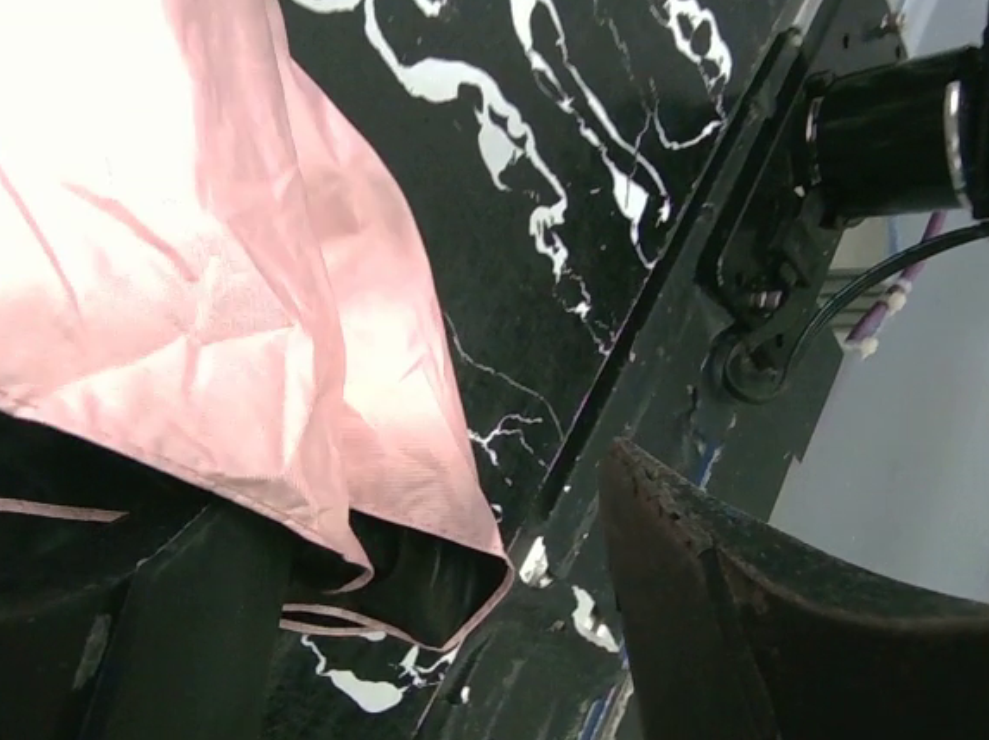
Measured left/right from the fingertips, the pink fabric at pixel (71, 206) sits 4.3 centimetres left.
